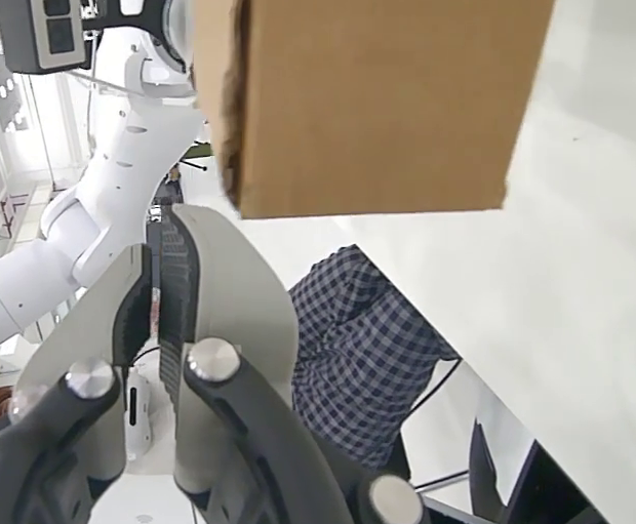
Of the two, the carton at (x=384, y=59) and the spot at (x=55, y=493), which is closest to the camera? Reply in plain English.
Weighing the carton at (x=384, y=59) against the spot at (x=55, y=493) for camera distance, the nearer is the spot at (x=55, y=493).

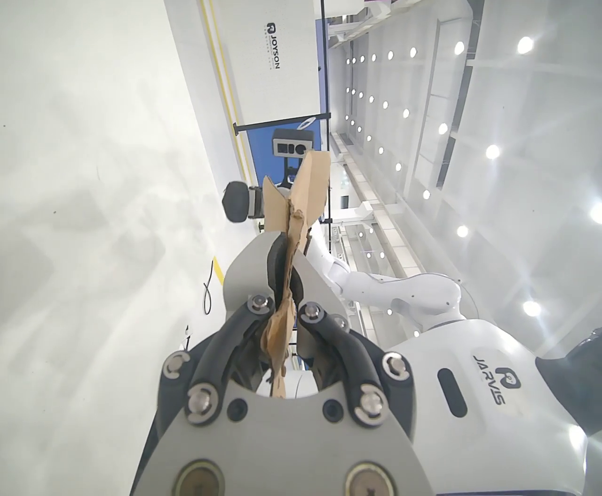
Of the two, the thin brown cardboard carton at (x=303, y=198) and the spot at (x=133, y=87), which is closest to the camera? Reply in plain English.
Weighing the thin brown cardboard carton at (x=303, y=198) against the spot at (x=133, y=87) for camera distance, the nearer is the thin brown cardboard carton at (x=303, y=198).

